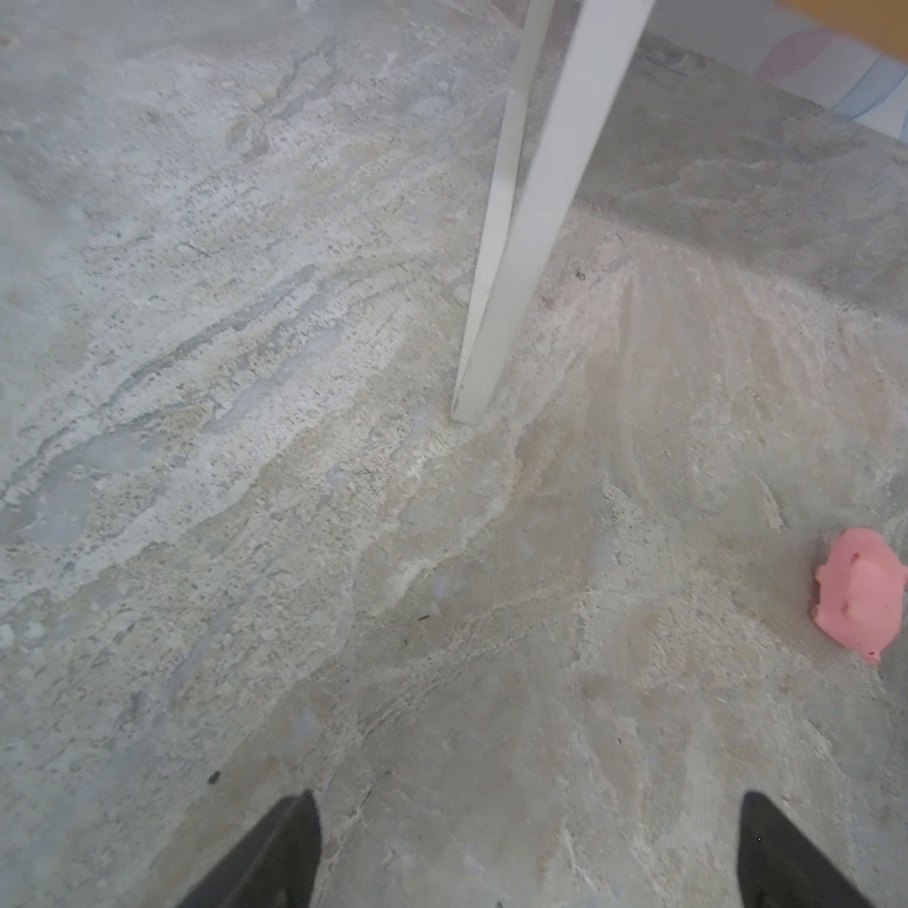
Swiping the pink pig away from the gripper: left or right, from the camera's view?
right

Which side of the pink pig do I nudge, right or left, so it ends up farther from the middle of the image?
left

